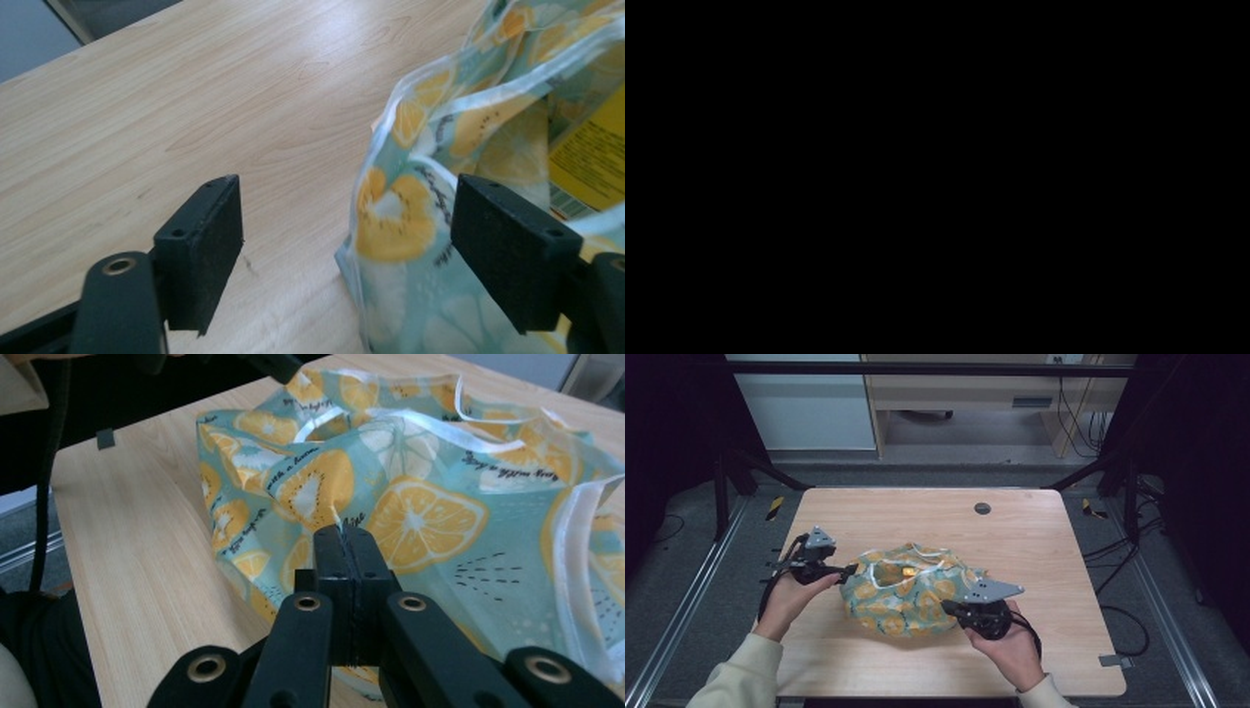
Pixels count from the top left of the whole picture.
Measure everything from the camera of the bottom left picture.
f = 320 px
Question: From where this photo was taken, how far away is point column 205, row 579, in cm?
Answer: 26.5

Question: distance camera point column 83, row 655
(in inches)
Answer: 11.7

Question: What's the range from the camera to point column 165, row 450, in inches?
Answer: 15.6

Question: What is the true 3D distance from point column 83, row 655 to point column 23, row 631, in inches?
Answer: 3.0

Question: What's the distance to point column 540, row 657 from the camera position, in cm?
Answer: 5.5

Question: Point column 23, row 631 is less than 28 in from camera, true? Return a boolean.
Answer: true

